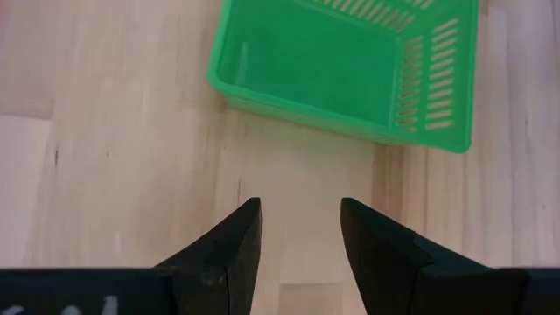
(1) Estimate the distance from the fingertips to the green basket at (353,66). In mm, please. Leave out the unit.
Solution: 142
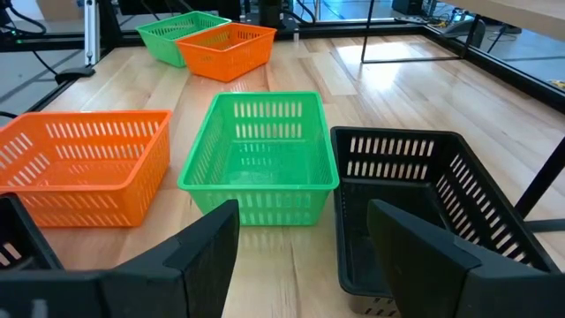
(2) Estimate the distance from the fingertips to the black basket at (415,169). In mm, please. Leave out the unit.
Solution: 192
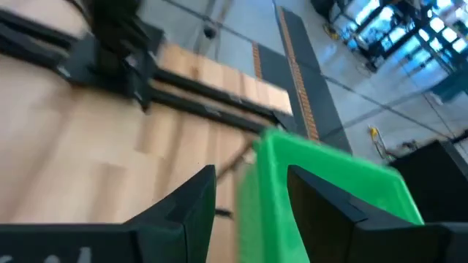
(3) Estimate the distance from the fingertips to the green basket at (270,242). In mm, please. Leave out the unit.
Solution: 55
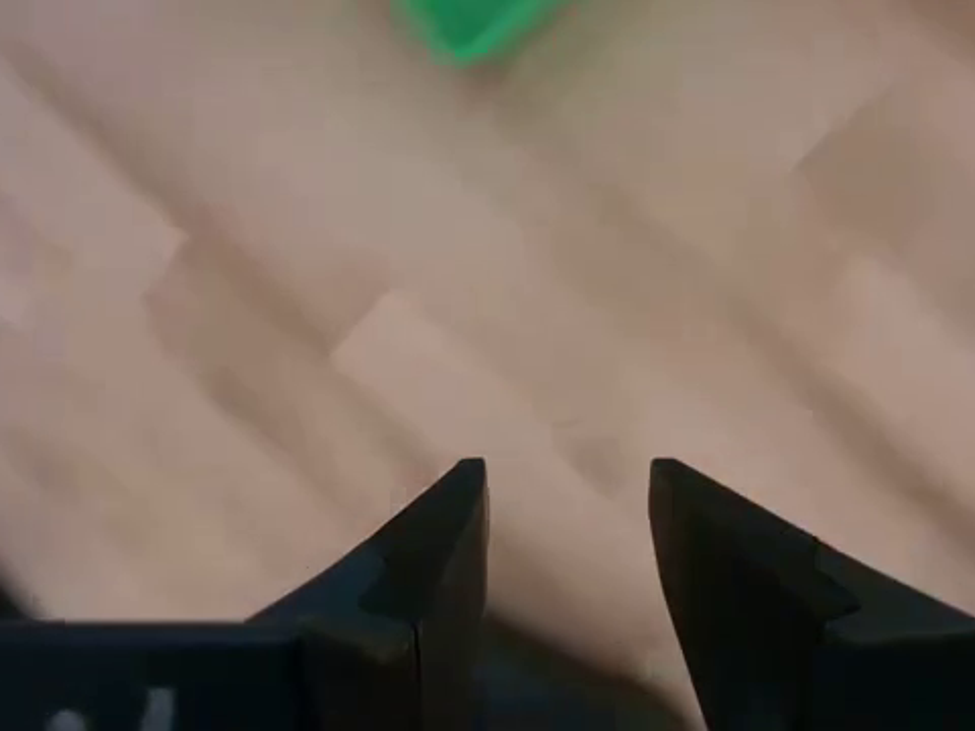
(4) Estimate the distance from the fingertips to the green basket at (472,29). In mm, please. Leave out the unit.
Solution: 160
